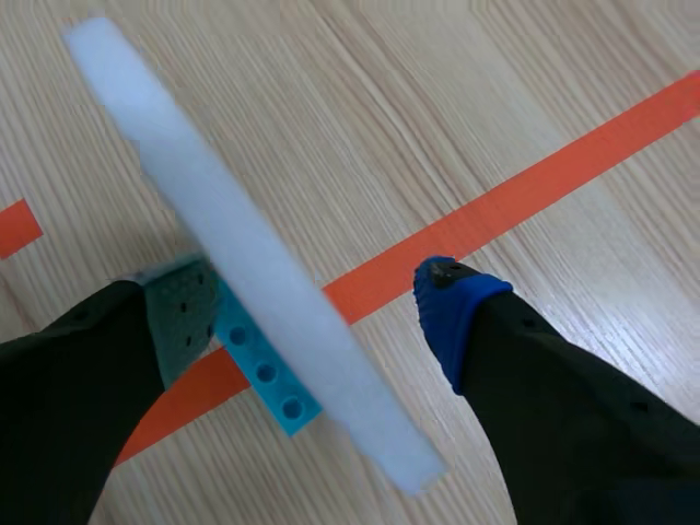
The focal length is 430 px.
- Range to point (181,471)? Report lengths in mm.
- 168 mm, roughly.
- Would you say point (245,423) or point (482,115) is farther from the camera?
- I think point (482,115).
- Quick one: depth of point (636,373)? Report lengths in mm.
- Looks like 183 mm.
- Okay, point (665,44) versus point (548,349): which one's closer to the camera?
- It looks like point (548,349) is nearer.
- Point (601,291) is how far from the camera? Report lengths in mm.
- I'd say 191 mm.
